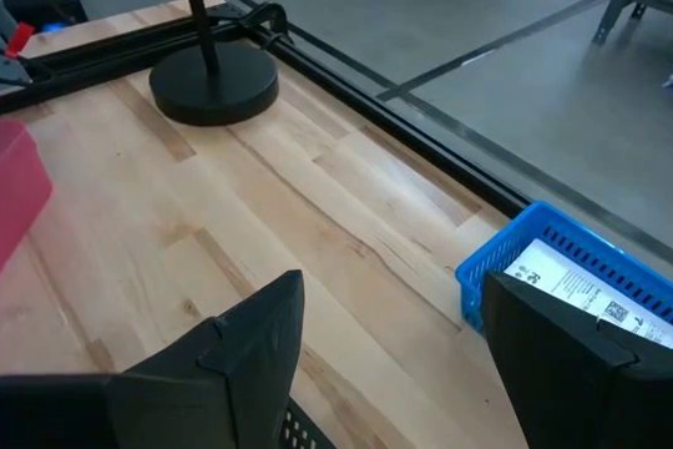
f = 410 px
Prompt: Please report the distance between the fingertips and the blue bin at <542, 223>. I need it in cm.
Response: About 27.1 cm straight-line.

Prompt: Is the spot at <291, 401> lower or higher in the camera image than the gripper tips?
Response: The spot at <291, 401> is lower in the camera image.

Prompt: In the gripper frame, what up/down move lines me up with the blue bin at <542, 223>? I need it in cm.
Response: Move 6.5 cm down.

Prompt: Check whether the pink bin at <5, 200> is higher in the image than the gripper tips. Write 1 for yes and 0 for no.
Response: 1.

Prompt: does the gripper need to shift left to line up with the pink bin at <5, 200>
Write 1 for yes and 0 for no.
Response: 1

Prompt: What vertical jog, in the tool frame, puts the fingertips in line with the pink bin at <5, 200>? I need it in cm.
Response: Move the gripper 4.4 cm down.

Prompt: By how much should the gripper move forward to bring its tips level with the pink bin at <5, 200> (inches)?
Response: The pink bin at <5, 200> is 8.7 in ahead.

